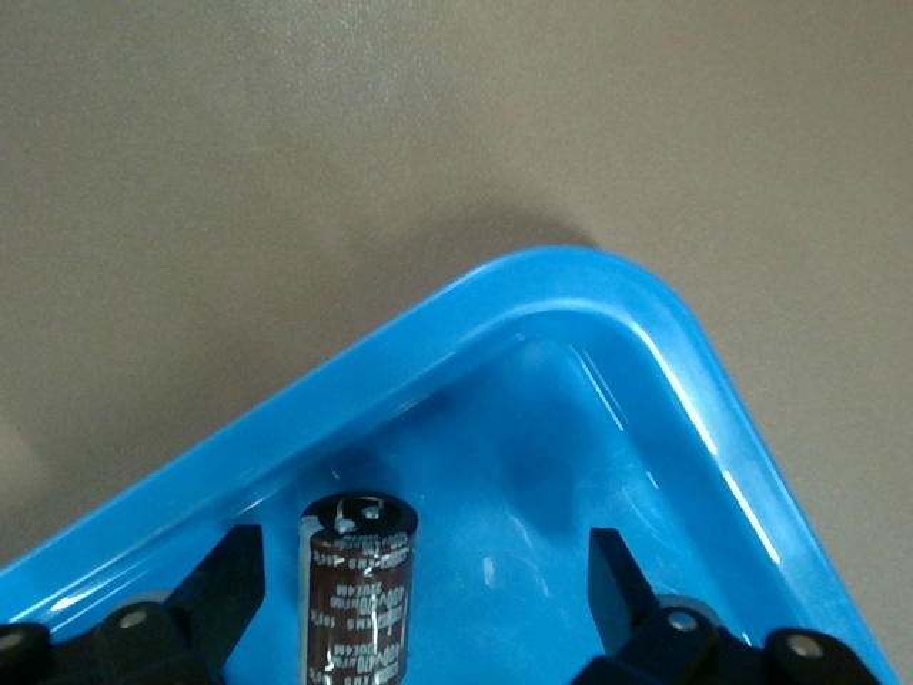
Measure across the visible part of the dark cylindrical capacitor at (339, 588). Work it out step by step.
Physical size ≈ 2.7 cm
Edges: (300, 588), (410, 588)
Size in pixels = 410 − 300 = 110 px
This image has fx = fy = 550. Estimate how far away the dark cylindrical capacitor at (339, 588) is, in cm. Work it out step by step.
Distance from the camera = focal length × physical size / size in pixels = 550 × 2.7 / 110 = 13.5 cm
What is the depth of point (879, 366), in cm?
15.2
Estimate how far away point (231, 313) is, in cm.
15.0
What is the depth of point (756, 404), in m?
0.154
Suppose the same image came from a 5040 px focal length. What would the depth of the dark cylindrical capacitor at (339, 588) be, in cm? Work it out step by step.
Distance from the camera = focal length × physical size / size in pixels = 5040 × 2.7 / 110 = 123.7 cm
